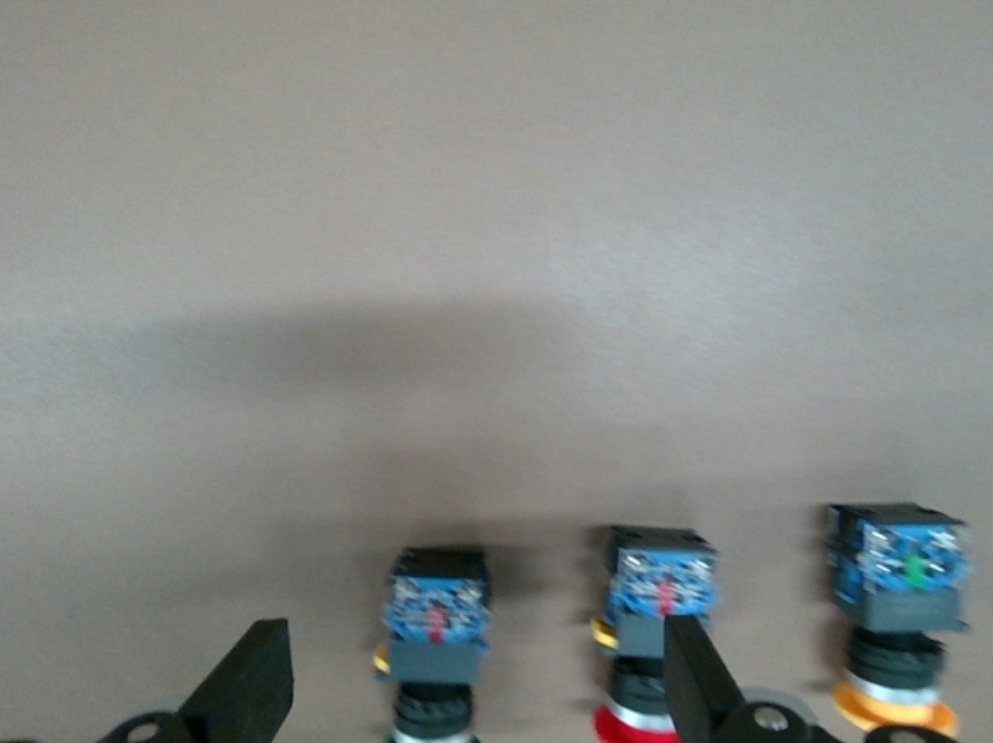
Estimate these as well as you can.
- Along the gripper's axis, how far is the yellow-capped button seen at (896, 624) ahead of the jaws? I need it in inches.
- 1.9 in.
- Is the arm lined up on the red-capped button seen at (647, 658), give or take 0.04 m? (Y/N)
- N.
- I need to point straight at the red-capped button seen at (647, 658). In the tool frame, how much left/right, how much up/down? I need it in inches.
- Right: 2.2 in, then down: 1.5 in.
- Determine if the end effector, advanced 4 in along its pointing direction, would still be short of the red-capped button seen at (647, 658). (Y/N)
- N.
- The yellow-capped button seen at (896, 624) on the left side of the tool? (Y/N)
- N.
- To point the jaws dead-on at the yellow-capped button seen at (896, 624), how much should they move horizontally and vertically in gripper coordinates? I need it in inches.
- Right: 5.5 in, then down: 1.0 in.
